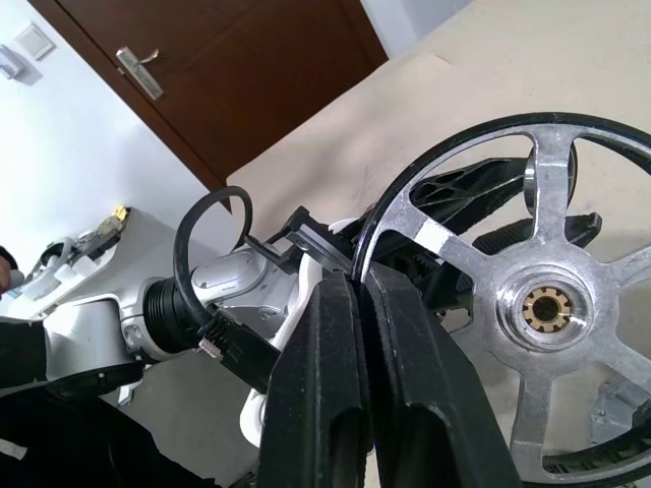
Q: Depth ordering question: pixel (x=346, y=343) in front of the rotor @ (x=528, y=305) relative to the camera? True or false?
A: True
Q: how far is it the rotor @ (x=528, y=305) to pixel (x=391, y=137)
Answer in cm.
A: I get 45.2 cm.
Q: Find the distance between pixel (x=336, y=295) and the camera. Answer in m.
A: About 0.078 m from the camera.
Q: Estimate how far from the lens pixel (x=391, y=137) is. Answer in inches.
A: I'd say 20.5 in.
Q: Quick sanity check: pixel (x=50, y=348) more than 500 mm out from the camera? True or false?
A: False
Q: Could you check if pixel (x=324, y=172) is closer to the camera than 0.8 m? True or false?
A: True
